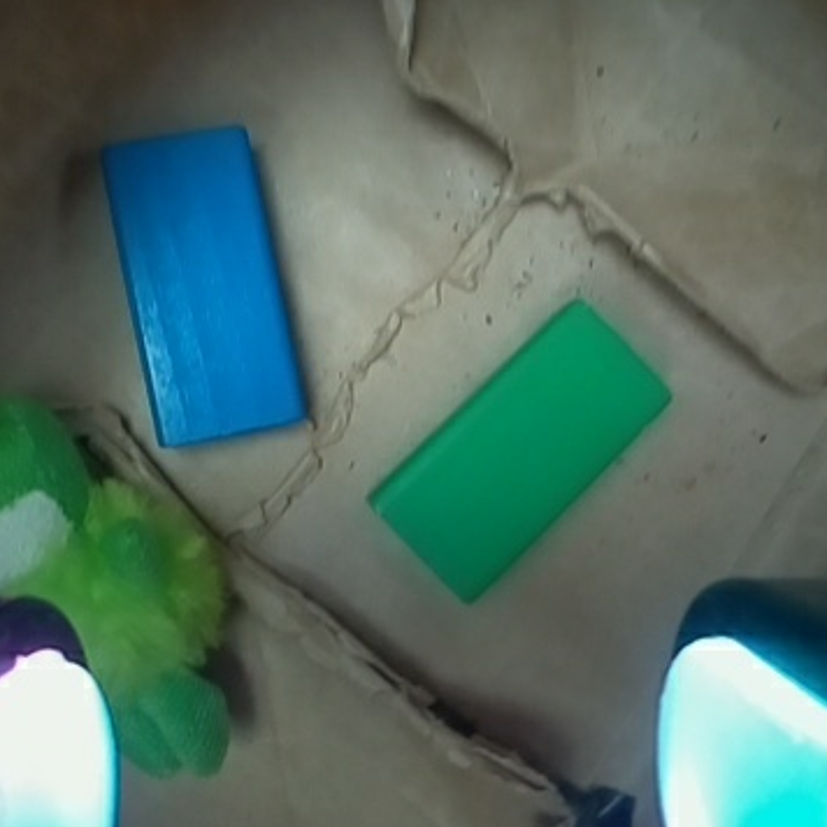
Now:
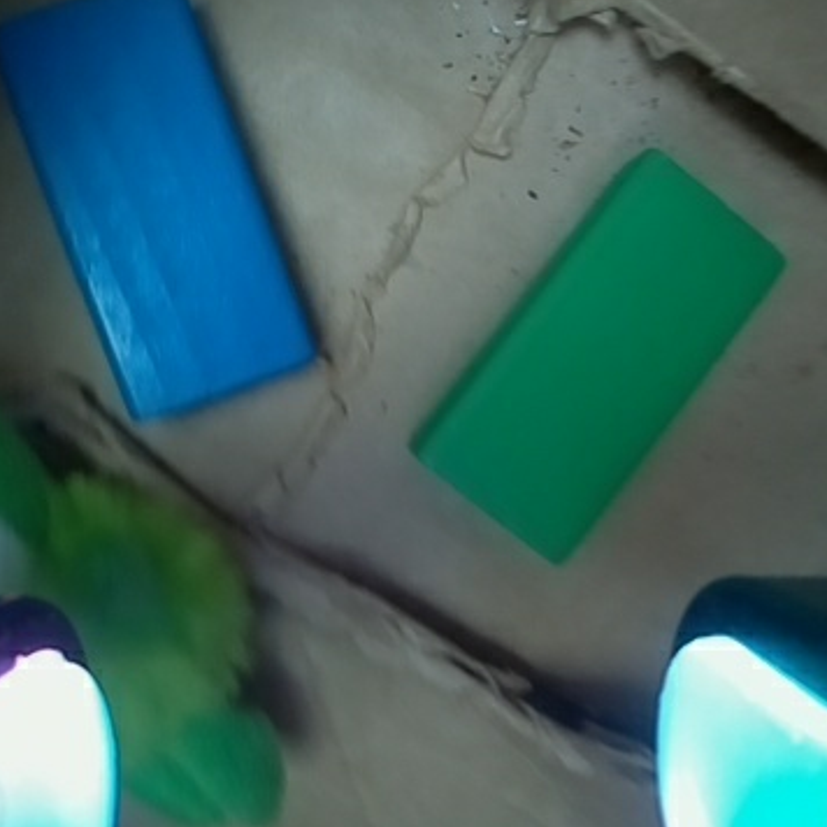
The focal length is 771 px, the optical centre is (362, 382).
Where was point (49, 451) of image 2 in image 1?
[90, 461]
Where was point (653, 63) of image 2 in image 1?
[591, 235]
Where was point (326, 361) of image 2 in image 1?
[312, 423]
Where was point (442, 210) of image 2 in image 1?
[417, 322]
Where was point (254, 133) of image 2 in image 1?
[283, 245]
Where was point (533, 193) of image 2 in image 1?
[489, 319]
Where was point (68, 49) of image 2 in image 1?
[158, 170]
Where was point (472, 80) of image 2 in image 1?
[454, 228]
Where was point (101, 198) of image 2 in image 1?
[164, 279]
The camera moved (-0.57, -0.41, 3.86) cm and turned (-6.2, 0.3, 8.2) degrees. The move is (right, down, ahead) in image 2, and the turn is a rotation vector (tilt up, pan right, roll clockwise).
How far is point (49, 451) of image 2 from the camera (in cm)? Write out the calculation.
Match in image 1: (90, 461)
Lens distortion: small
Corrected for the turn = (90, 461) rotated by (6.2, -0.3, -8.2) degrees = (96, 416)
Disparity in x = 96 - 49 = 47 px
Pixels from centre = 96 - 362 = -266 px
Depth = (focal length × move right - pixels from centre × move ahead) / disparity = (771 × (-0.57) - (-266) × 3.86) / 47 = (-439.47 - (-1026.76)) / 47 = 587.29 / 47 = 12.5 cm
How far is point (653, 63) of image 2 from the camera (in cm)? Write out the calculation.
Match in image 1: (591, 235)
Lens distortion: small
Corrected for the turn = (591, 235) rotated by (6.2, -0.3, -8.2) degrees = (563, 115)
Disparity in x = 563 - 653 = -90 px
Pixels from centre = 563 - 362 = 201 px
Depth = (focal length × move right - pixels from centre × move ahead) / disparity = (771 × (-0.57) - 201 × 3.86) / (-90) = (-439.47 - 775.86) / (-90) = -1215.33 / (-90) = 13.5 cm
